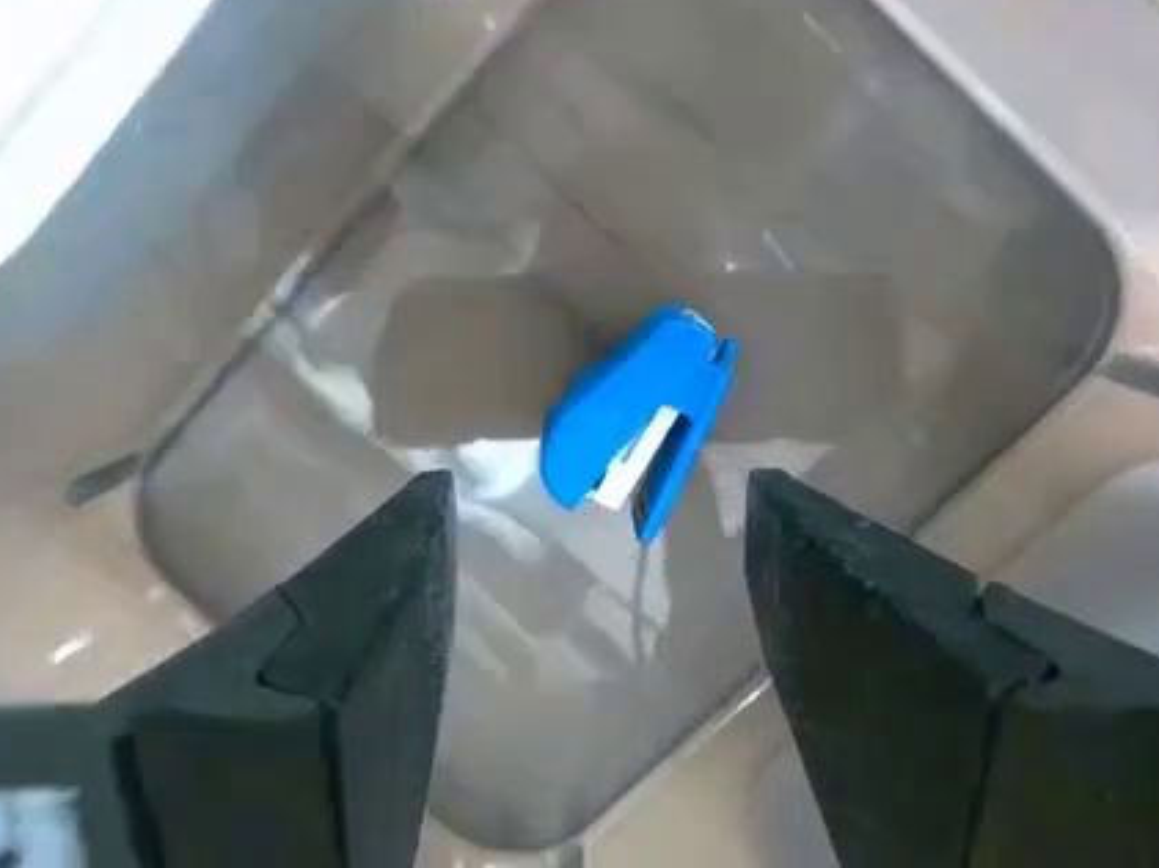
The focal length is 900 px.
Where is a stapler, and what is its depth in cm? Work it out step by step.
Location: (629, 425)
Endpoints: (593, 496), (687, 309)
Span in the image = √((687 - 593)² + (496 - 309)²) = 209 px
Actual span ≈ 3.7 cm
Depth = focal length · actual span / span in the image = 900 · 3.7 / 209 = 15.9 cm
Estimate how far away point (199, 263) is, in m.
0.177
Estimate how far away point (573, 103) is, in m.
0.165
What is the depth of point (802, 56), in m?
0.160
